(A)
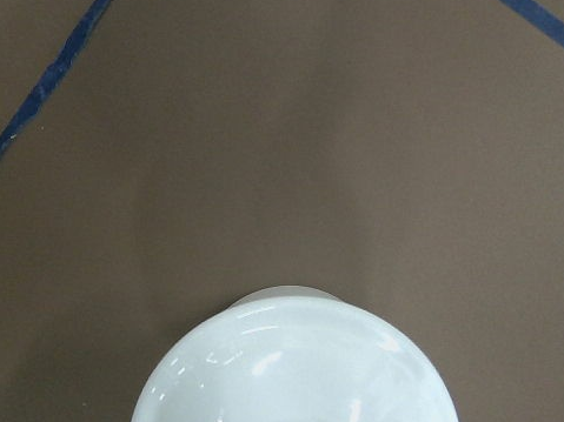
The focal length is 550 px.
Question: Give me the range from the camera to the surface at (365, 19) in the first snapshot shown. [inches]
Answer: 11.1 inches.

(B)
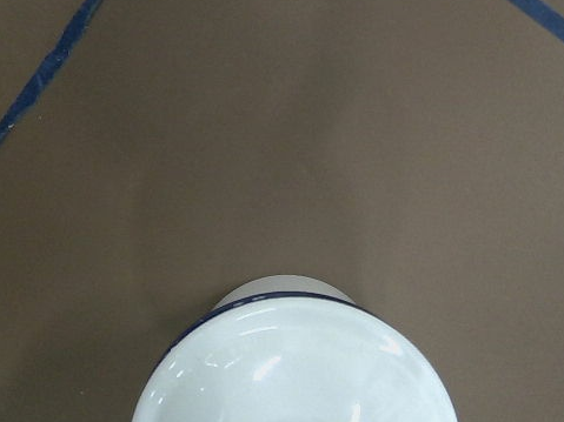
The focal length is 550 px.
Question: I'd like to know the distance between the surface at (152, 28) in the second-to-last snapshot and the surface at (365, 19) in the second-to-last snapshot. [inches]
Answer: 4.3 inches.

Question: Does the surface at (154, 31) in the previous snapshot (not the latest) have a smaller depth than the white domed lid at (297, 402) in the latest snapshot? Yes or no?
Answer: No.

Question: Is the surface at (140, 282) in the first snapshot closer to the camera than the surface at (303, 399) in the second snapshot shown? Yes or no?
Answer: No.

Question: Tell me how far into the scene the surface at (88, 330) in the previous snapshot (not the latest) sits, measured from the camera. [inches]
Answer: 11.1 inches.

